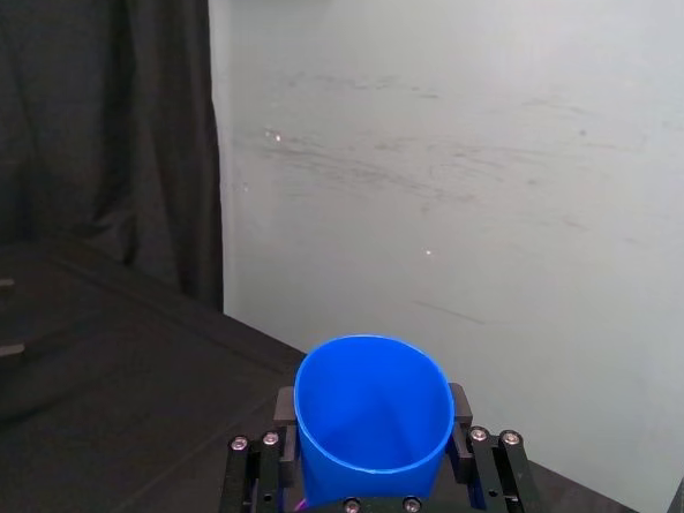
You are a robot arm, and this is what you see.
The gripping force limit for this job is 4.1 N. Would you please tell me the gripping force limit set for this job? 4.1 N
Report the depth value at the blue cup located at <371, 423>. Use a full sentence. The camera's distance to the blue cup located at <371, 423> comes out to 193mm.
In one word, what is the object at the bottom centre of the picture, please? Cup
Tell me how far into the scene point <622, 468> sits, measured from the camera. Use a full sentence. Measured from the camera, point <622, 468> is 633mm away.
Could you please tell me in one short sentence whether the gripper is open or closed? The gripper is partly open, with its fingers around the object it is holding.
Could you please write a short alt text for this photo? A robot gripper holds a cup in front of a scuffed pale wall and dark fabric.
